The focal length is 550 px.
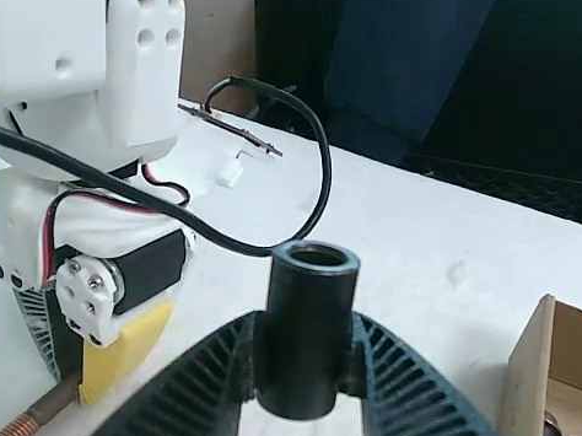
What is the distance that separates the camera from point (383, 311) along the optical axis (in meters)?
0.320

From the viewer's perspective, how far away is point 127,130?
0.584ft

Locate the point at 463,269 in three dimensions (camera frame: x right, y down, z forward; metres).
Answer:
(0.117, 0.035, 0.366)

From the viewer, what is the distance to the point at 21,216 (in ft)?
0.629

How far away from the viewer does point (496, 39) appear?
0.495 meters

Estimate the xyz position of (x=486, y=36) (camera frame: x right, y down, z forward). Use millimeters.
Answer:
(174, -161, 491)

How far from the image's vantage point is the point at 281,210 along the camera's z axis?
1.309ft

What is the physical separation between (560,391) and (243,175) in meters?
0.267

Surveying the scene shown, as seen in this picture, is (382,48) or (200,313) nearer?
(200,313)

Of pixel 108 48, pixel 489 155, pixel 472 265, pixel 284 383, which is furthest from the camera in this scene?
pixel 489 155

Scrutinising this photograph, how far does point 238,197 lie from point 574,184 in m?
0.418

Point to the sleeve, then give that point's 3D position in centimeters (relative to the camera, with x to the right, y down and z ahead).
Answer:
(306,321), at (0.3, 2.1, 11.2)

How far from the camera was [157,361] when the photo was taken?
0.271 m

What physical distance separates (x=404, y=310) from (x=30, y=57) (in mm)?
242

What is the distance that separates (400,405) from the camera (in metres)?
0.095

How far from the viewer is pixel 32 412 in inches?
8.80

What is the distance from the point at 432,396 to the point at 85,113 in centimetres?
13.3

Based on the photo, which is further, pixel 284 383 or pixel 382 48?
pixel 382 48
